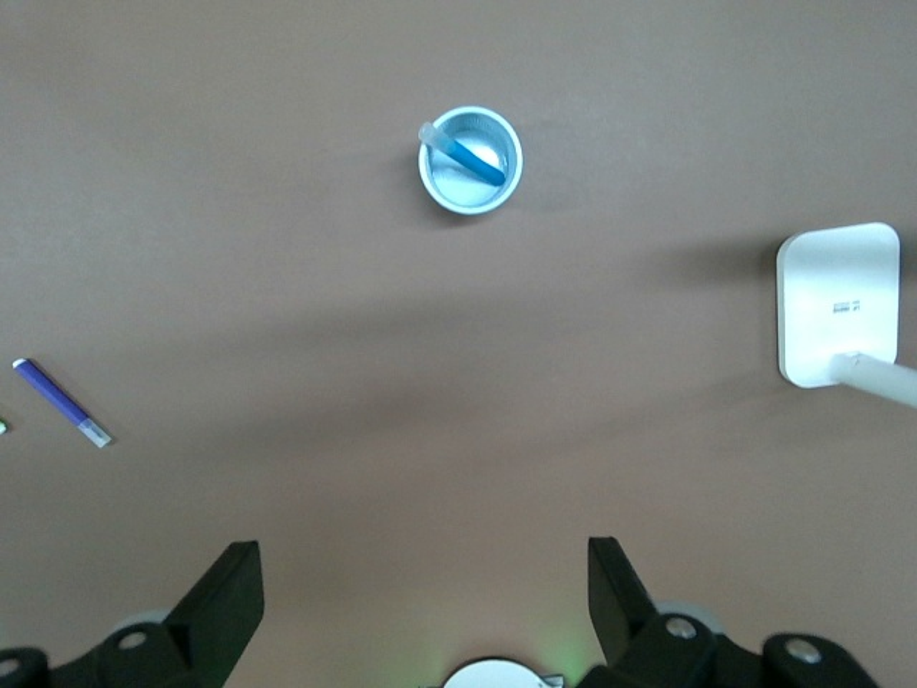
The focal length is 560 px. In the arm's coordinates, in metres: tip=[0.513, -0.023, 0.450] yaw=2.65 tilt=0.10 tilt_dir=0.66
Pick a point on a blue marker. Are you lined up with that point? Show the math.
Blue marker: pixel (469, 154)
Where the gripper would land: (464, 314)
Gap right in the picture ≈ 0.007 m
Gap up in the picture ≈ 0.161 m
Picture right, in the arm's axes = (cos(yaw), sin(yaw)) = (cos(2.65), sin(2.65)) = (-0.882, 0.472)
Picture up, in the arm's axes = (-sin(yaw), cos(yaw)) = (-0.472, -0.882)
Move = gap right * picture right + gap up * picture up = 0.007 * (-0.882, 0.472) + 0.161 * (-0.472, -0.882) = (-0.082, -0.139) m
Goal = tip + move = (0.513, -0.023) + (-0.082, -0.139) = (0.431, -0.162) m
Distance to move = sqrt((-0.082)^2 + (-0.139)^2) = 0.161 m
Lined up (within 0.02 m)? 0.161 >= 0.02, so no
